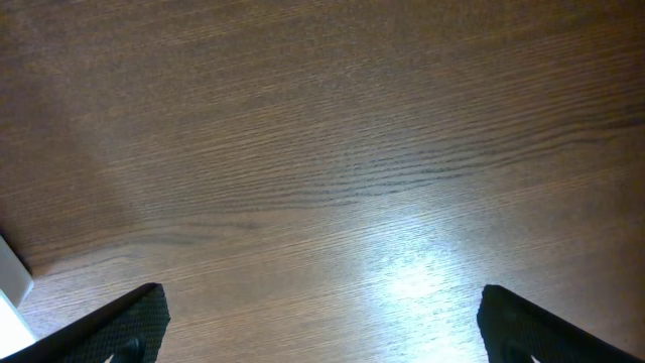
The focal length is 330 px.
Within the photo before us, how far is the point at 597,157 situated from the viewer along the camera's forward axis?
9.69 inches

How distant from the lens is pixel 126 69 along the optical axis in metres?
0.20

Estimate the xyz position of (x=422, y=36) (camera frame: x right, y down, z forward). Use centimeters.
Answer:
(6.7, -9.3, 21.0)

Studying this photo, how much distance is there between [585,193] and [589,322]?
13.3cm

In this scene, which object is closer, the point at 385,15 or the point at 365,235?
the point at 385,15

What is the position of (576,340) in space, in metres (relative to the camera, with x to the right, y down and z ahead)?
(0.049, 0.031, 0.062)

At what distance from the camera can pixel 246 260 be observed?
251mm

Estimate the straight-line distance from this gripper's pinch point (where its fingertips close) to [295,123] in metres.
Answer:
0.15

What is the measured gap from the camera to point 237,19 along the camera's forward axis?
200mm

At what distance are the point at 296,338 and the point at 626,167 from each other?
0.971 feet

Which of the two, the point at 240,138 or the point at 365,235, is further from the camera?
the point at 365,235

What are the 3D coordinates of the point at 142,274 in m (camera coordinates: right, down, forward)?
(-0.136, 0.072, 0.249)

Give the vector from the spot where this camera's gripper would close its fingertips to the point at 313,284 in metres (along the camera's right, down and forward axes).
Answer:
(-0.004, 0.049, 0.168)

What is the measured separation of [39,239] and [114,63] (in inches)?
5.58

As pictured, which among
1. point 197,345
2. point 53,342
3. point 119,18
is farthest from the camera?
point 197,345

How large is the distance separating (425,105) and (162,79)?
17.4cm

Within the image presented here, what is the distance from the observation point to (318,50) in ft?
0.68

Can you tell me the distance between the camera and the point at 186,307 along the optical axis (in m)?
0.26

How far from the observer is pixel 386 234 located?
253mm

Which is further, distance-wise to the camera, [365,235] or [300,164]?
[365,235]

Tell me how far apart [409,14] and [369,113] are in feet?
0.22

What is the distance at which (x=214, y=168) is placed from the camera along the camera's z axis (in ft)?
0.75

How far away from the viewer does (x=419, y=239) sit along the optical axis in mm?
257

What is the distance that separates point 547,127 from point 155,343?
0.886 feet

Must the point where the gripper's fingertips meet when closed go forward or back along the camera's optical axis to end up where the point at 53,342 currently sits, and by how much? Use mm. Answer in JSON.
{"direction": "back", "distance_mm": 34}

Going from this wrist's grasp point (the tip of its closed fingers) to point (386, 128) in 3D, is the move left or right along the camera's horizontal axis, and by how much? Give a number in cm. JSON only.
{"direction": "right", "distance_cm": 4.7}

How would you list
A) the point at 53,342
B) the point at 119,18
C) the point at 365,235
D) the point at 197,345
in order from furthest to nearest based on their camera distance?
1. the point at 197,345
2. the point at 365,235
3. the point at 119,18
4. the point at 53,342
